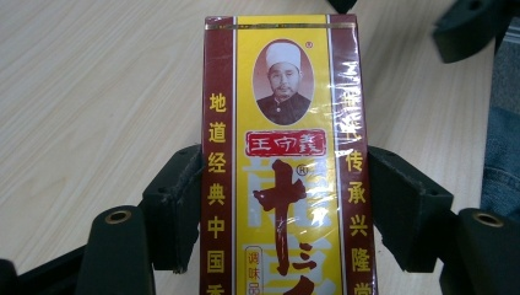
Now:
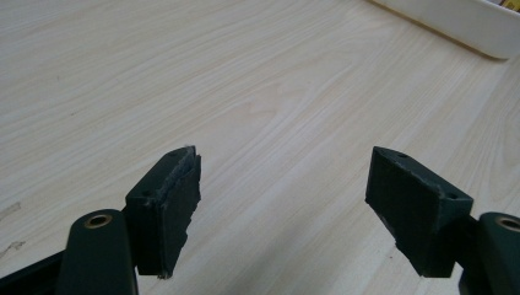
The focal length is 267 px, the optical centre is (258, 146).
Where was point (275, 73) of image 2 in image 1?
[69, 116]
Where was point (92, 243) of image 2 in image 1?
on the gripper
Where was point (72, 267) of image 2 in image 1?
on the gripper
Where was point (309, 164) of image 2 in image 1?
hidden
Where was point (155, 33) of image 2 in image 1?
out of view
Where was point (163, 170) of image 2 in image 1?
on the gripper
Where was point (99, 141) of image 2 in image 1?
out of view
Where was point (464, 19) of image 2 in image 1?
out of view
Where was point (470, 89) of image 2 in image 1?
hidden
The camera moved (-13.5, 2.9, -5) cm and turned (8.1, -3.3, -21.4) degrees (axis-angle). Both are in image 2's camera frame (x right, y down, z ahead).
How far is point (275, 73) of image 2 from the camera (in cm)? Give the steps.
Same point in image 1: (69, 116)
Lens distortion: small
Without the rotation = (69, 116) rotated by (-8.1, 3.3, 21.4) degrees = (110, 93)
Parallax in x = 110 - 275 = -165 px
Pixels from centre = 110 - 258 = -148 px
Depth = (focal length × move right - pixels from centre × move ahead) / parallax = (267 × (-13.5) - (-148) × (-5)) / (-165) = (-3604.5 - 740) / (-165) = -4344.5 / (-165) = 26.3 cm
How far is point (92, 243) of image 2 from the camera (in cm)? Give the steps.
Same point in image 1: it moves with the camera, so can't triangulate
Depth by eye ≈ 5.7 cm
